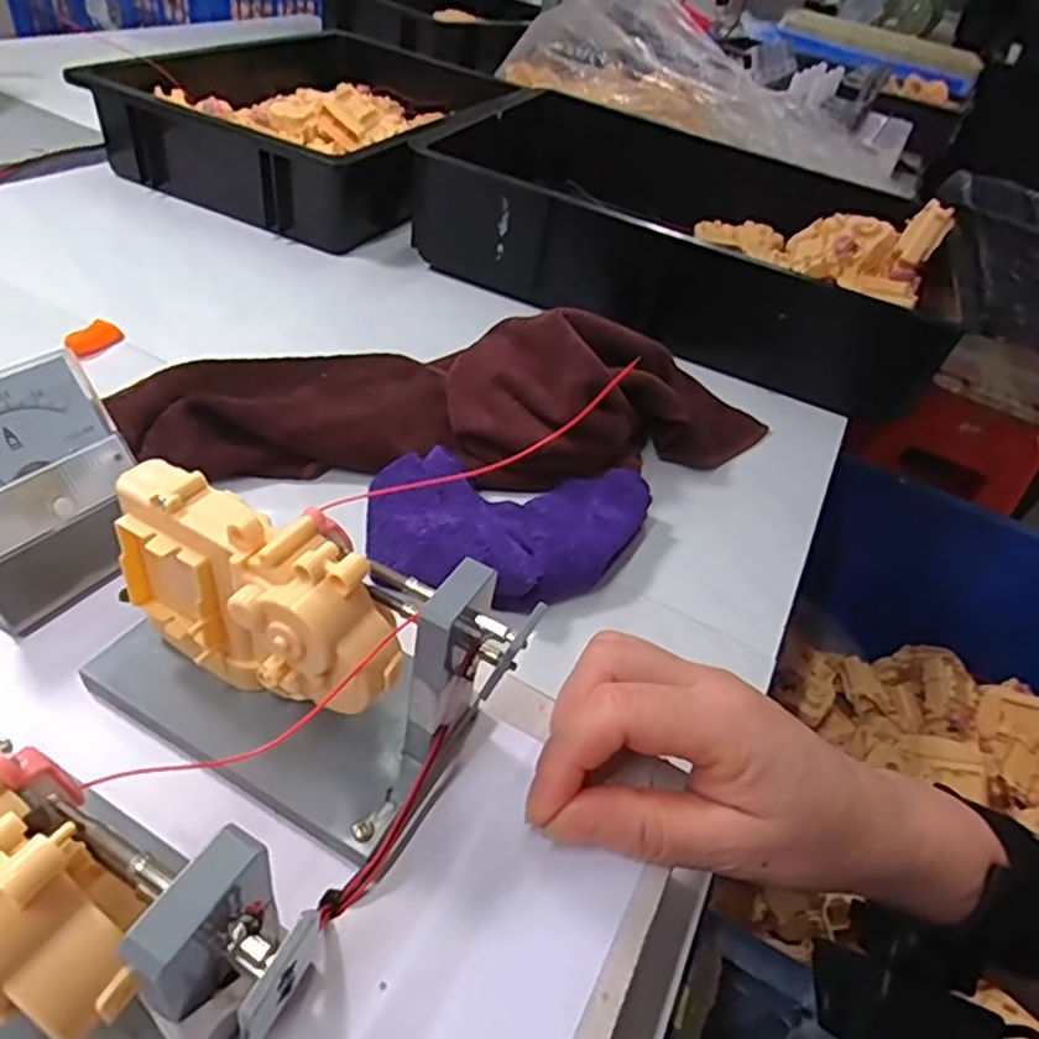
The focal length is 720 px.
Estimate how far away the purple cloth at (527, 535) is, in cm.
42.8
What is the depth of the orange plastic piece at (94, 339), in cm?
51.7
